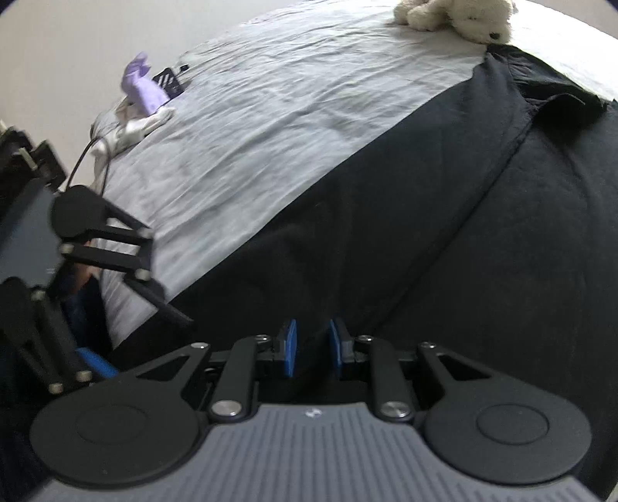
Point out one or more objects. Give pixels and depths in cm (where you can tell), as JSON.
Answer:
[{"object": "black T-shirt", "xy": [443, 251], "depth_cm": 17.2}, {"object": "white plush toy", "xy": [459, 15]}, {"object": "white bed sheet", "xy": [270, 128], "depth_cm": 30.3}]

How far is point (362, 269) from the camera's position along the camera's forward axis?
180mm

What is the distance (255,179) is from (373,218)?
124 mm

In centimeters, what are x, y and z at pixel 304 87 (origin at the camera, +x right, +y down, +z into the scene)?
(-1.0, -22.9, 34.2)

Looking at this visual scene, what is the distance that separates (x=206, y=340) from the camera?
0.184 meters

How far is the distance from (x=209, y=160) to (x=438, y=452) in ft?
1.090

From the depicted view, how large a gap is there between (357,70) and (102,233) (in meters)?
0.367

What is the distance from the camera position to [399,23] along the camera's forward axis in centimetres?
44.1

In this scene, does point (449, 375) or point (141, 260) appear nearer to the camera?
point (449, 375)

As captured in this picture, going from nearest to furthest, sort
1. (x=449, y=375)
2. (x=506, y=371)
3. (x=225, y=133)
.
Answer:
(x=449, y=375) < (x=506, y=371) < (x=225, y=133)

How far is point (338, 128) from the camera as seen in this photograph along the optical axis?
270mm

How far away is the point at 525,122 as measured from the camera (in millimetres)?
205

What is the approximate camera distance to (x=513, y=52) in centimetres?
26.9

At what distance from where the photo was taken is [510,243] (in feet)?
0.520

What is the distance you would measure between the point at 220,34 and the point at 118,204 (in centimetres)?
92.3

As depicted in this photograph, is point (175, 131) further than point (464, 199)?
Yes

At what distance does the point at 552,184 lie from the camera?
0.168m

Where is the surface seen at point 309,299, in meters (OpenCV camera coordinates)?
(-0.001, 0.027, 0.179)
